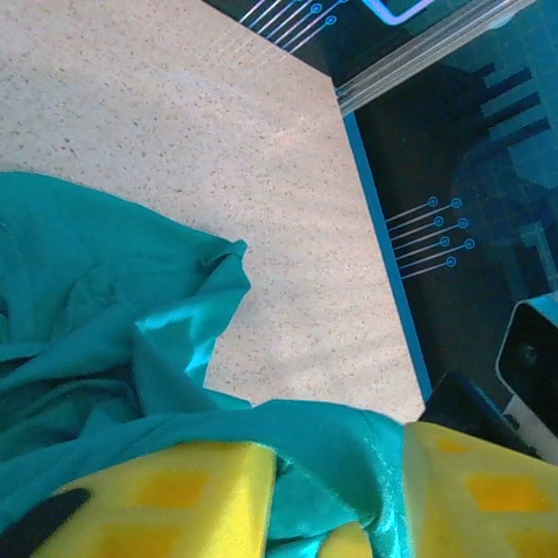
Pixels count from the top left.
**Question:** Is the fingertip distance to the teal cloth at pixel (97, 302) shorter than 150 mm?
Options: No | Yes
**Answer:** No

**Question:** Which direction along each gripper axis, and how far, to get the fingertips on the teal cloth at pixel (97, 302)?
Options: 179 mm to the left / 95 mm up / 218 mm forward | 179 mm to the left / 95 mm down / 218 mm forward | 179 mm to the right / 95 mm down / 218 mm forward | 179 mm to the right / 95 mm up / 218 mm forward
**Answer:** 179 mm to the left / 95 mm down / 218 mm forward

